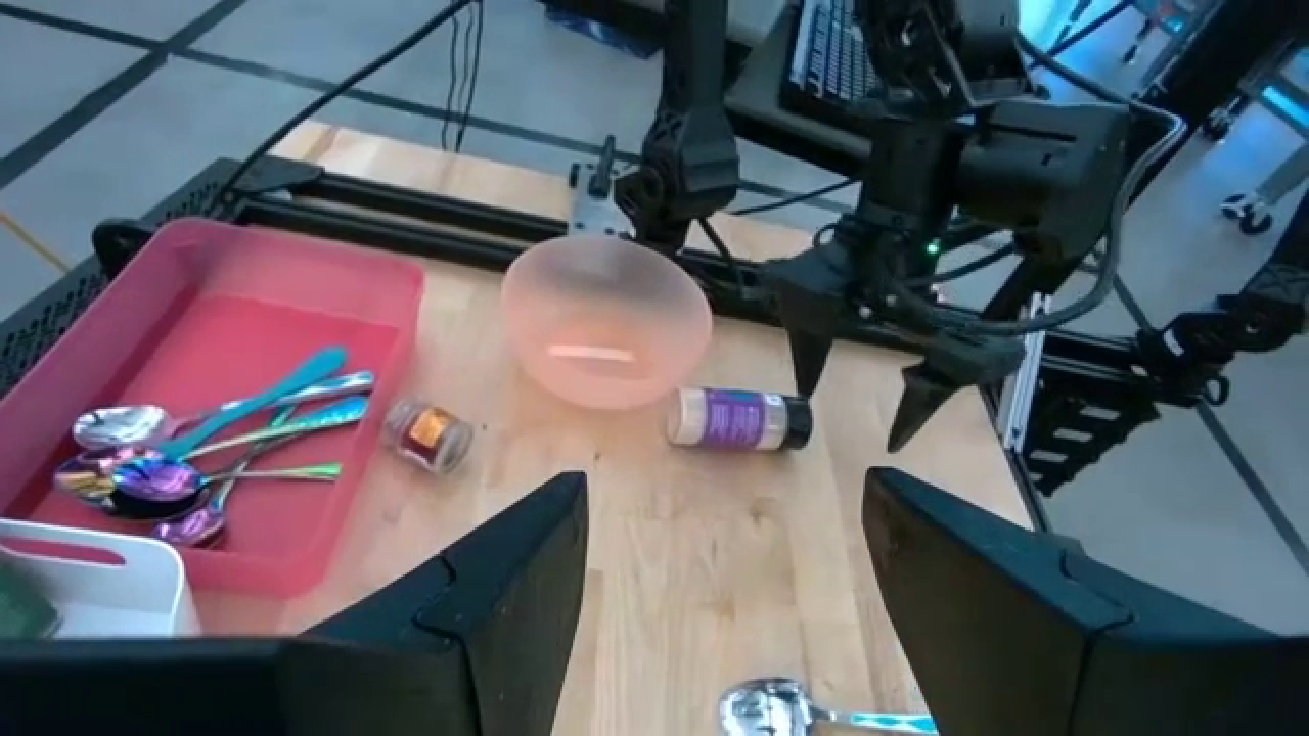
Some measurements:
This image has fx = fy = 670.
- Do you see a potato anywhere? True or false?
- False
